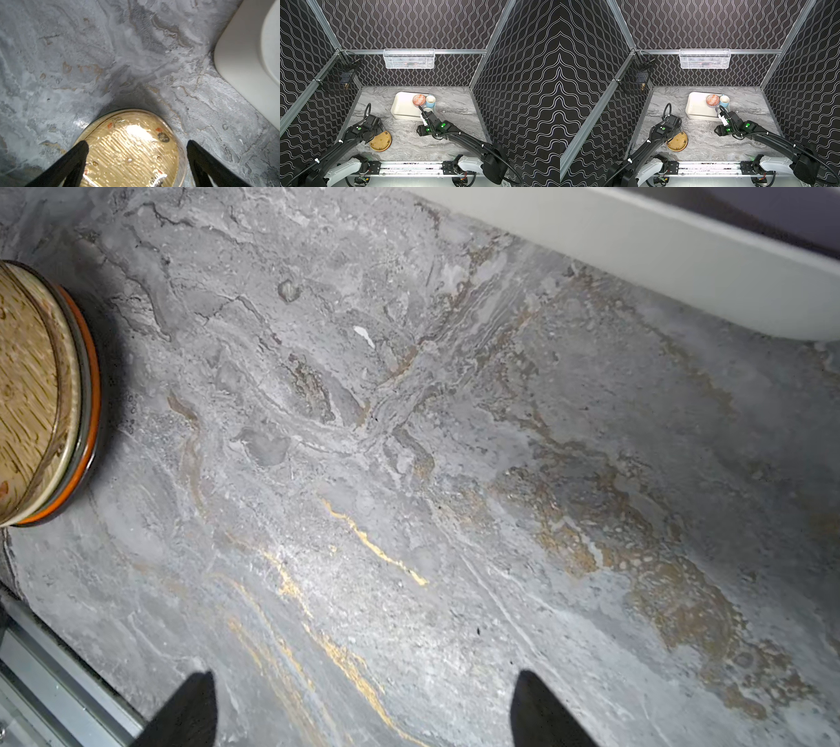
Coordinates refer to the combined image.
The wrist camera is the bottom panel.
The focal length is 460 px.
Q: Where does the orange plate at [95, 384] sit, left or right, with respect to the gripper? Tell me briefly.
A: Left, as far as I can tell.
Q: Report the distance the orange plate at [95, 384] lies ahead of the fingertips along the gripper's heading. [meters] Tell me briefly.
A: About 0.195 metres, forward only.
